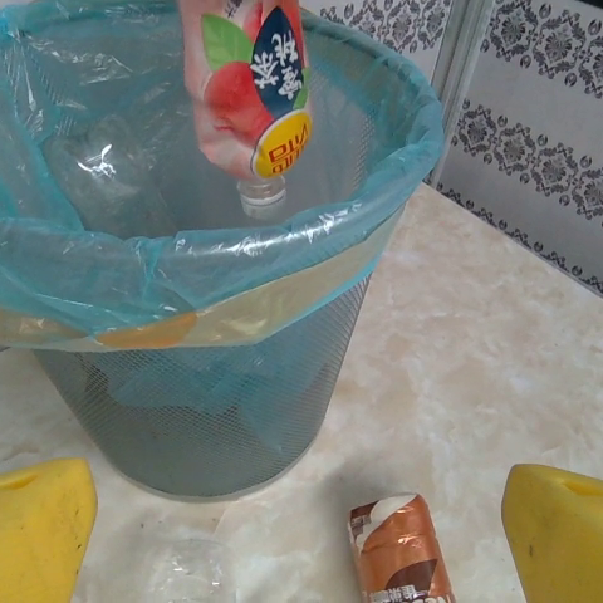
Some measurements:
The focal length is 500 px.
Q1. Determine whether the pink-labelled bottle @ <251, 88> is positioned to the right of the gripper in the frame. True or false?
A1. False.

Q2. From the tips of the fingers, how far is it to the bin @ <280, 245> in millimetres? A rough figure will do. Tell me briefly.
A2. The gap is 100 millimetres.

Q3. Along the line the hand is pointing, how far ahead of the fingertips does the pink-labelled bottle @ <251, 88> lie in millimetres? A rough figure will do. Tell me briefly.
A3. 195 millimetres.

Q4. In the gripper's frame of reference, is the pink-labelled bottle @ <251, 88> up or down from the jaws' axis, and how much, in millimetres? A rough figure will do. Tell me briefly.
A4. Go 62 millimetres up.

